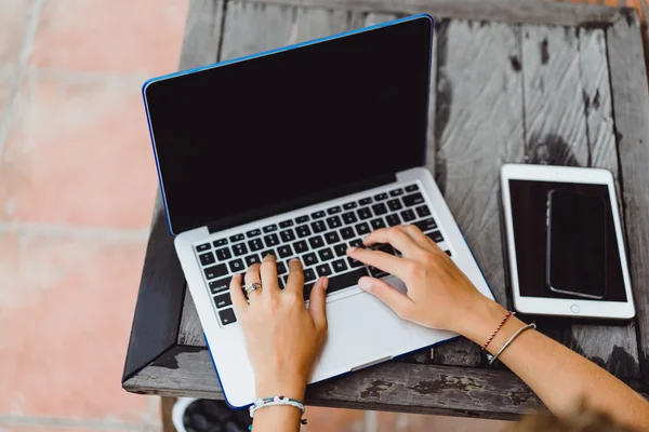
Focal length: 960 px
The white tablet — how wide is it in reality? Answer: 5.3 in
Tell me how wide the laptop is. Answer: 12.5 in
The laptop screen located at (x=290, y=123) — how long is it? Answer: 12.1 in
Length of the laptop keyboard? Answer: 10.5 in
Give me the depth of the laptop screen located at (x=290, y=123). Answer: 40.9 in
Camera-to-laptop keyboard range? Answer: 43.2 in
